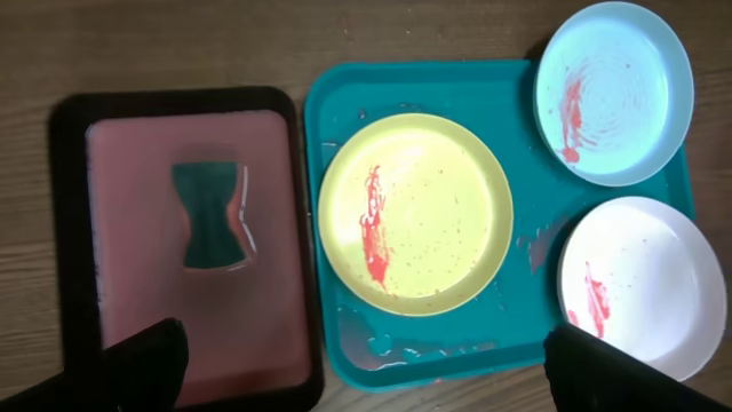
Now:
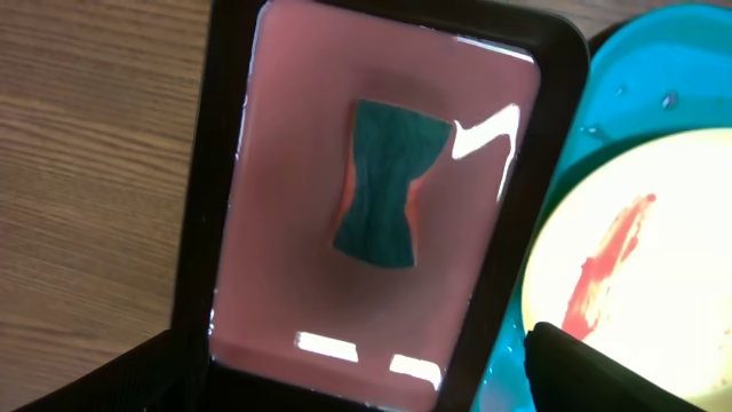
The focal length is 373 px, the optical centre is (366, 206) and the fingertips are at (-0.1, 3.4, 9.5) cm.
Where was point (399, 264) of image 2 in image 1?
[235, 260]
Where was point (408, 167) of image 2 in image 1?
[216, 196]
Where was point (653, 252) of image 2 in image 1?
[395, 197]
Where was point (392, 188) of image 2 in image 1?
[212, 213]
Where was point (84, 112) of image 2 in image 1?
out of view
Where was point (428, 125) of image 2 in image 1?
[221, 166]
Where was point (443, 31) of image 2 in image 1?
[217, 113]
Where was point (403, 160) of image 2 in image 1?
[209, 193]
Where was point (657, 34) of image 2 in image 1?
[337, 82]
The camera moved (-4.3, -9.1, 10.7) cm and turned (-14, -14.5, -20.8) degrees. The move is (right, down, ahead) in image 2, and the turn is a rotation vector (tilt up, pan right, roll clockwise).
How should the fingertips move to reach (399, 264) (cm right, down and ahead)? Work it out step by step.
Match in image 1: (235, 260)
Lens distortion: small
Without the rotation = (235, 260) rotated by (14, 14.5, 20.8) degrees = (338, 138)
Parallax in y = 138 - 264 = -126 px
Pixels from centre = 138 - 206 = -68 px
Depth = (focal length × move down - pixels from centre × move ahead) / parallax = (373 × (-9.1) - (-68) × 10.7) / (-126) = (-3394.3 - (-727.6)) / (-126) = -2666.7 / (-126) = 21.2 cm
Right of the camera = (x - centre x) × depth / focal length = (399 - 366) × 21.2 / 373 = 1.9 cm
Down from the camera = (y - centre y) × depth / focal length = (264 - 206) × 21.2 / 373 = 3.3 cm
Offset = (right, down, depth) - fingertips = (1.9, 3.3, 21.2) - (-0.1, 3.4, 9.5) = (2.0, -0.1, 11.7) cm
If I closed now, would that point be between the fingertips? no
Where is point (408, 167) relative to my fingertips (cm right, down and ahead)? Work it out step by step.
Match in image 1: (216, 196)
Lens distortion: small
Without the rotation = (216, 196) rotated by (14, 14.5, 20.8) degrees = (340, 71)
Parallax in y = 71 - 167 = -96 px
Pixels from centre = 71 - 206 = -135 px
Depth = (focal length × move down - pixels from centre × move ahead) / parallax = (373 × (-9.1) - (-135) × 10.7) / (-96) = (-3394.3 - (-1444.5)) / (-96) = -1949.8 / (-96) = 20.3 cm
Right of the camera = (x - centre x) × depth / focal length = (408 - 366) × 20.3 / 373 = 2.3 cm
Down from the camera = (y - centre y) × depth / focal length = (167 - 206) × 20.3 / 373 = -2.1 cm
Offset = (right, down, depth) - fingertips = (2.3, -2.1, 20.3) - (-0.1, 3.4, 9.5) = (2.4, -5.5, 10.8) cm
If I closed now, would that point be between the fingertips? no
